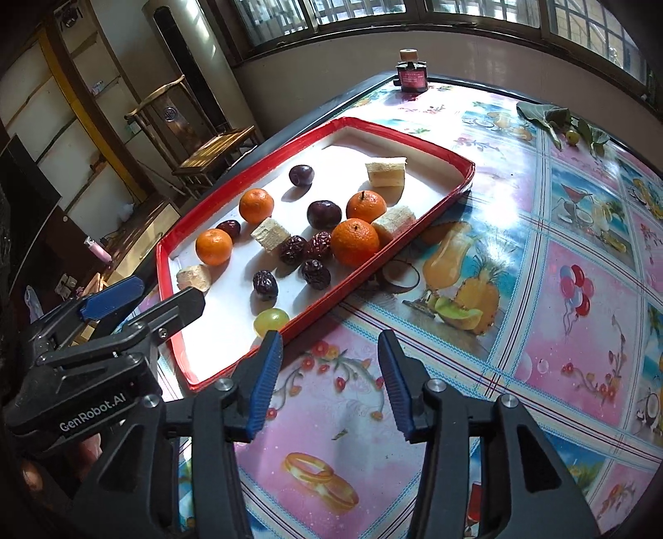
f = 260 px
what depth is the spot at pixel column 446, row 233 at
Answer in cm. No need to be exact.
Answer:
19
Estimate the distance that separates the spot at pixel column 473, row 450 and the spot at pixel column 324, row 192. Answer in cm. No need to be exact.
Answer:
25
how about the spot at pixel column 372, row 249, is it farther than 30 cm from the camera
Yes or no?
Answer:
no
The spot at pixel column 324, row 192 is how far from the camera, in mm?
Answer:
250
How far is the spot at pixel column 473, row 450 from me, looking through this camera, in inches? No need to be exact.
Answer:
4
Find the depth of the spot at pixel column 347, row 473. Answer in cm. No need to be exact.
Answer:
12
